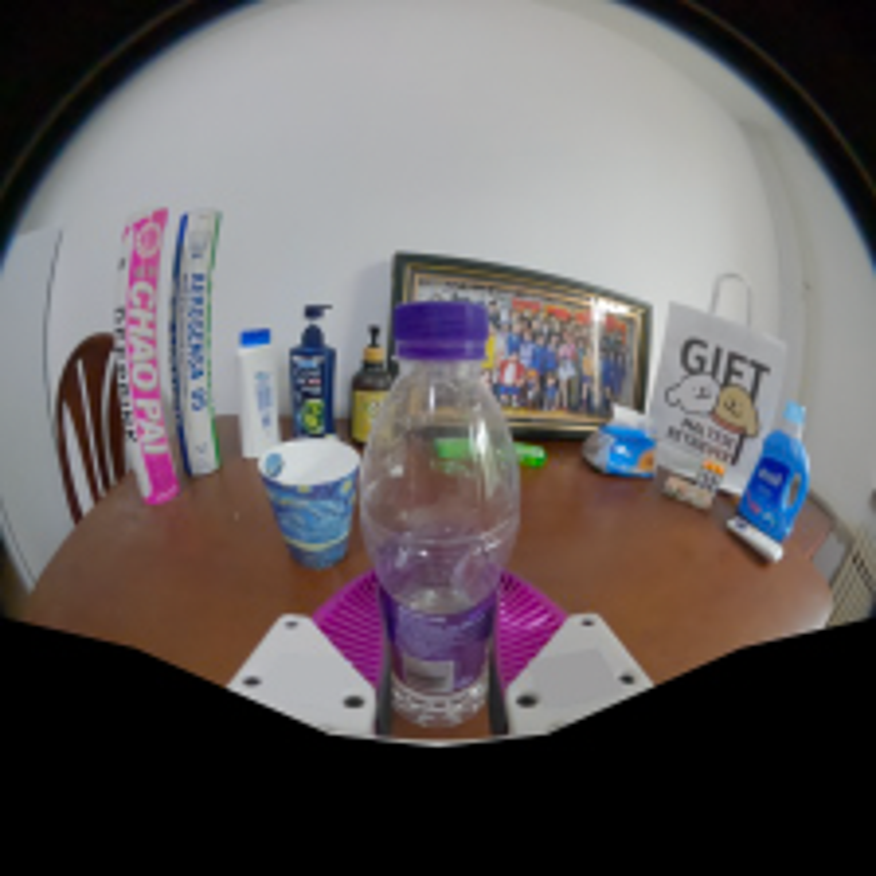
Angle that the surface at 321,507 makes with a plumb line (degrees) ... 11
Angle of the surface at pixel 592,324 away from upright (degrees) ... 9
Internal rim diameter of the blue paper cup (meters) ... 0.089
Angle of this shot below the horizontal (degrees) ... 22
